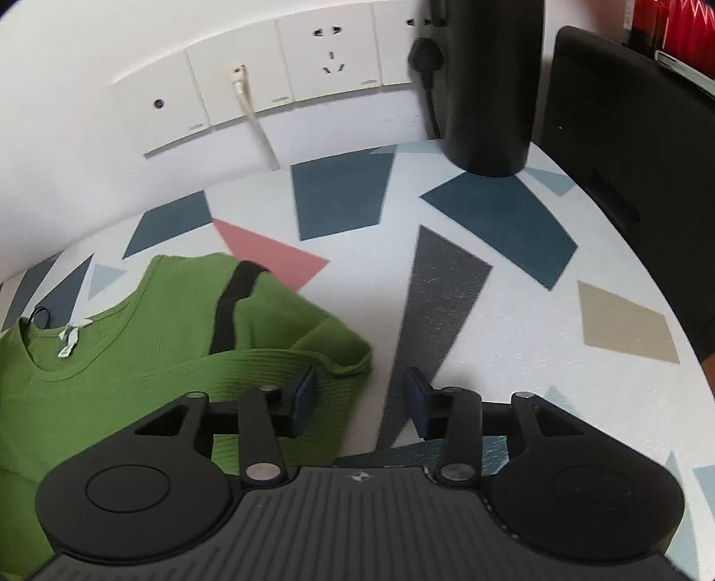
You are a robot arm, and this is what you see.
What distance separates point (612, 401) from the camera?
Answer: 14.0 centimeters
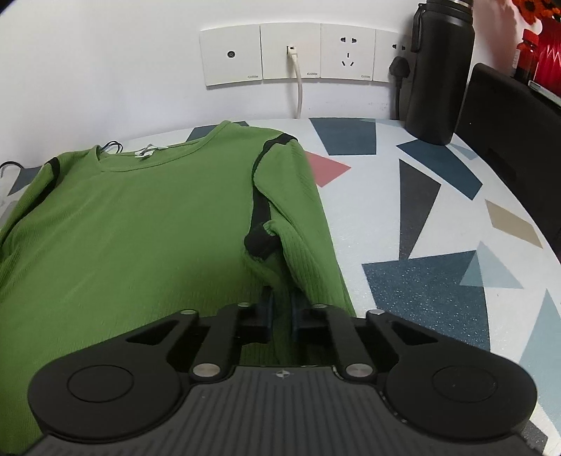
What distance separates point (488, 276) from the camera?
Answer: 17.2 centimeters
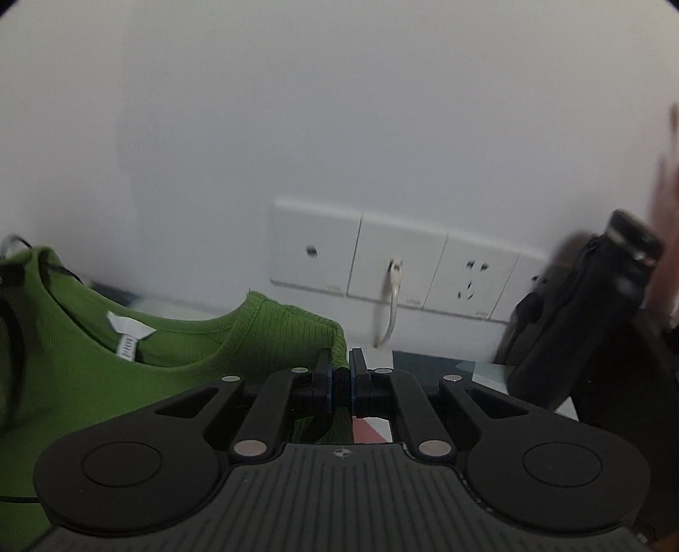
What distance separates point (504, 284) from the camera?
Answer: 29.6 centimeters
